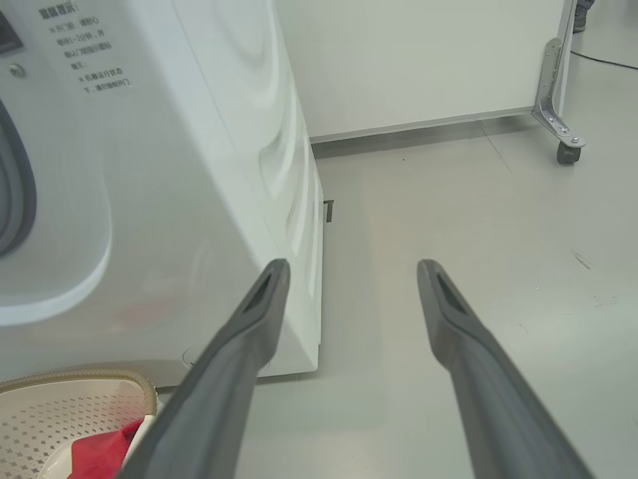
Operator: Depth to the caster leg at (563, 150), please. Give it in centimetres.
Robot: 71.6 cm.
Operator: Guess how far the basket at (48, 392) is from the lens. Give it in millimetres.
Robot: 408 mm.
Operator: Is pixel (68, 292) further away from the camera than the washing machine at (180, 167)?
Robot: Yes.
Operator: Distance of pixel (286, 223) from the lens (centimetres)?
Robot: 41.0 cm.
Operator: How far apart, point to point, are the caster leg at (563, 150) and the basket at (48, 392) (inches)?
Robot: 40.5 in.
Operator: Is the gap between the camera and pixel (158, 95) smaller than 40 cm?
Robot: Yes.
